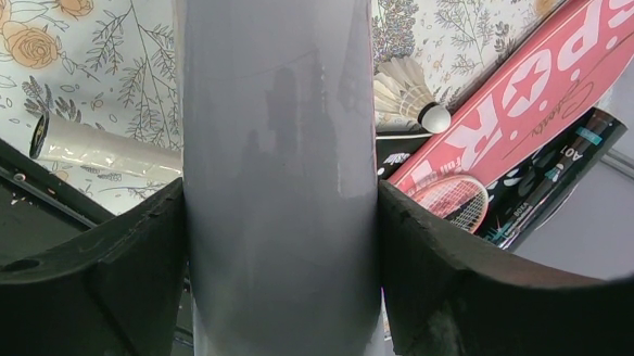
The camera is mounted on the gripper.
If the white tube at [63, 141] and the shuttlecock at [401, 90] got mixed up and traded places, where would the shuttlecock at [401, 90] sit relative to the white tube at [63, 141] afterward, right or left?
left

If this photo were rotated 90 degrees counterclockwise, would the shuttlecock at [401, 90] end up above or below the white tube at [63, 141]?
above

